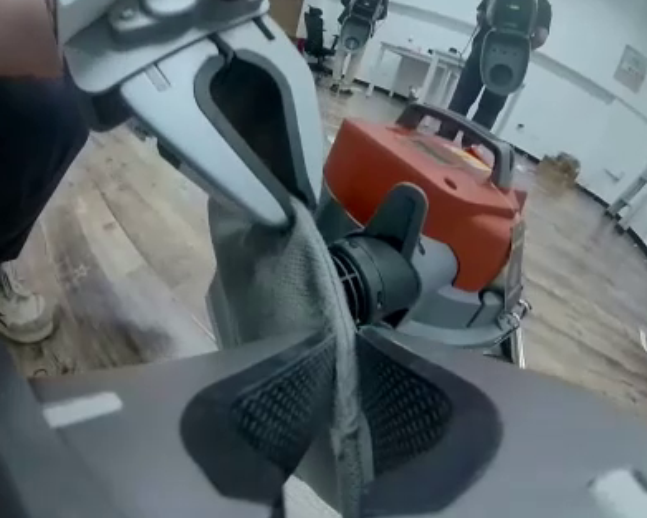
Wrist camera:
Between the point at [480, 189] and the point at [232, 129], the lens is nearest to the point at [232, 129].
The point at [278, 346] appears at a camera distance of 9.6 centimeters.
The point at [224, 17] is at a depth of 8.8 centimeters.
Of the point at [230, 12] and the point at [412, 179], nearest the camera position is the point at [230, 12].
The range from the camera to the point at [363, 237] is 17.6 centimeters.
